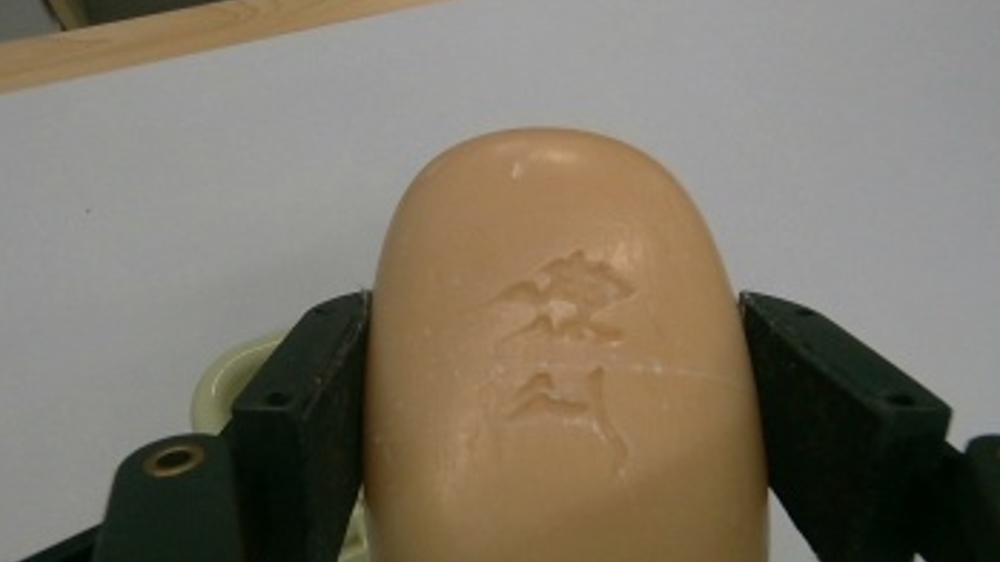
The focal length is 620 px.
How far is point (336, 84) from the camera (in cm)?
29.9
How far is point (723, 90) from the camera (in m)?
0.31
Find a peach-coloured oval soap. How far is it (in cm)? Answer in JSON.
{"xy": [563, 451], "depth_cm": 7.4}
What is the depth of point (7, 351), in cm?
21.1
